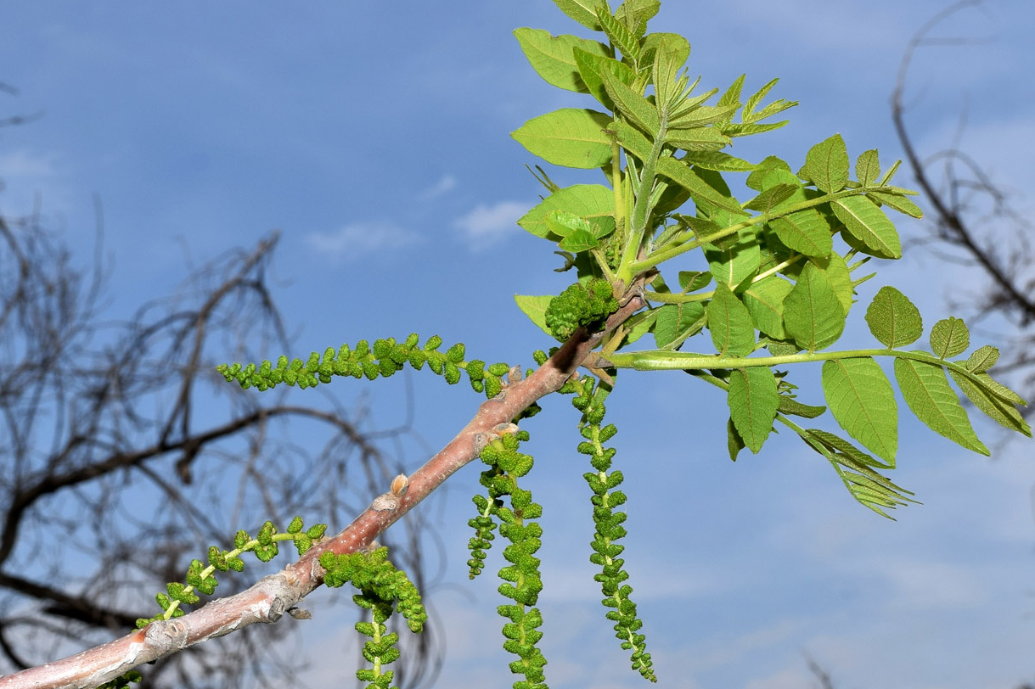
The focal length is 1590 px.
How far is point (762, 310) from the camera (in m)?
0.409
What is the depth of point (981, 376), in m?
0.395
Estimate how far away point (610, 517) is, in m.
0.375
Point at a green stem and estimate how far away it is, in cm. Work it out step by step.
Pixel: (762, 359)
Edges: (601, 363), (958, 363)
Apparent span = 958 - 601 = 357 px
True span ≈ 8.8 cm
Distance = focal length × true span / apparent span = 1590 × 8.8 / 357 = 39.2 cm
